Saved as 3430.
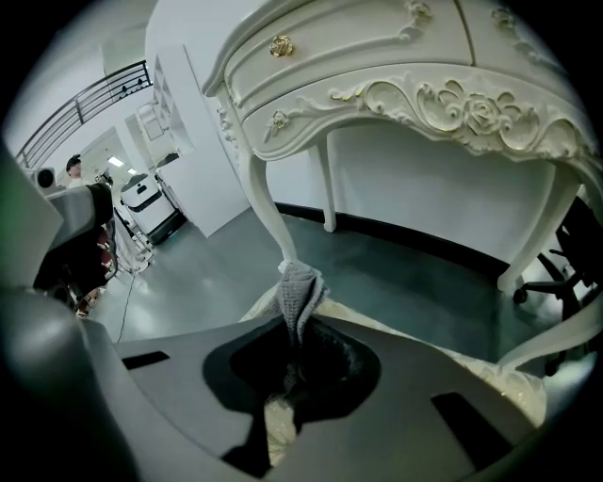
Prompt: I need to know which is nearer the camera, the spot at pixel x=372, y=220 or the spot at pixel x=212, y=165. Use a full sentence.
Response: Depth-wise, of the spot at pixel x=372, y=220 and the spot at pixel x=212, y=165, the nearer is the spot at pixel x=372, y=220.

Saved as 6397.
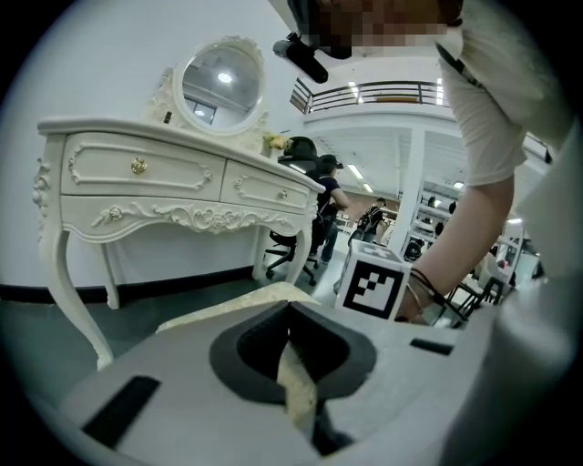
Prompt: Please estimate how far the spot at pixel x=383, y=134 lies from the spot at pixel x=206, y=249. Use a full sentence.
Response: Going straight from the spot at pixel x=383, y=134 to the spot at pixel x=206, y=249 covers 328 centimeters.

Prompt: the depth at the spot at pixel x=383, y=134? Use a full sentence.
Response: The distance from the camera to the spot at pixel x=383, y=134 is 201 centimeters.

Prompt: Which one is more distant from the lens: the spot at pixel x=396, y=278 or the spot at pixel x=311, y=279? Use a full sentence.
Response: Between the spot at pixel x=396, y=278 and the spot at pixel x=311, y=279, the more distant from the lens is the spot at pixel x=311, y=279.

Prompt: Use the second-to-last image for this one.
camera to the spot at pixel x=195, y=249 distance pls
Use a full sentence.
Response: Measured from the camera, the spot at pixel x=195, y=249 is 119 centimeters away.

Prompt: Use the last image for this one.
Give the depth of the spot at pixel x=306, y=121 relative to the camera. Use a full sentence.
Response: The distance from the camera to the spot at pixel x=306, y=121 is 288 centimeters.

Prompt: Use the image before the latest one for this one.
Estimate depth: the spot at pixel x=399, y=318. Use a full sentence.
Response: From where the picture was taken, the spot at pixel x=399, y=318 is about 43 centimeters away.

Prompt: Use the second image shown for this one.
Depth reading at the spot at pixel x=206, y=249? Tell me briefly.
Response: The depth of the spot at pixel x=206, y=249 is 75 centimeters.

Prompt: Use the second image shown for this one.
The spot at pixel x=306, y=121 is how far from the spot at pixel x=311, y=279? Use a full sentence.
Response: The straight-line distance between the spot at pixel x=311, y=279 and the spot at pixel x=306, y=121 is 364 centimeters.

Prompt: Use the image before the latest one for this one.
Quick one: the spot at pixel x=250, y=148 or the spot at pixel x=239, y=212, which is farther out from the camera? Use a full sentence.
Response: From the camera's viewpoint, the farther of the spot at pixel x=239, y=212 and the spot at pixel x=250, y=148 is the spot at pixel x=239, y=212.

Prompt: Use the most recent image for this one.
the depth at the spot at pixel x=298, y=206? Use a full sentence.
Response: From the lens, the spot at pixel x=298, y=206 is about 55 centimeters away.

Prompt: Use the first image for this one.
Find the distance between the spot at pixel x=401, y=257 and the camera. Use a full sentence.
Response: From where the picture was taken, the spot at pixel x=401, y=257 is about 59 centimeters away.

